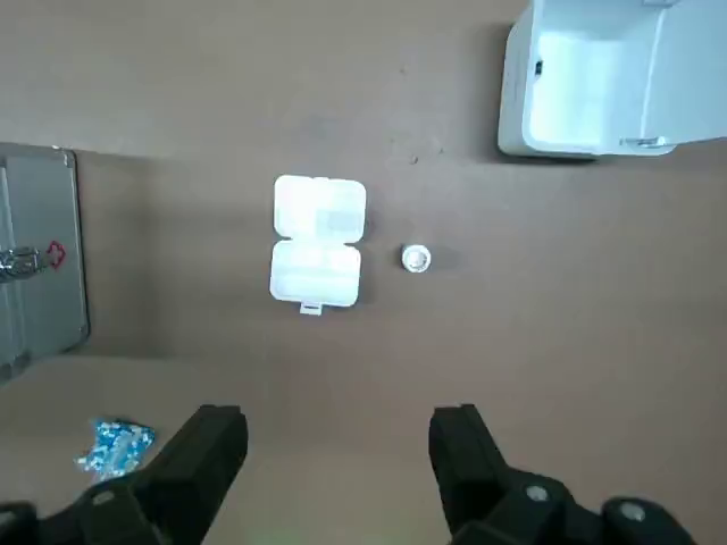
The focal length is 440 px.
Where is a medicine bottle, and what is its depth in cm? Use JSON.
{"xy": [416, 259], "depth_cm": 52.1}
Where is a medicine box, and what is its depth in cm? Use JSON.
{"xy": [317, 243], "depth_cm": 54.3}
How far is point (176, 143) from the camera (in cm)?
53.7
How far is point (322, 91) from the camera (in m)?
0.52
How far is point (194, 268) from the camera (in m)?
0.57
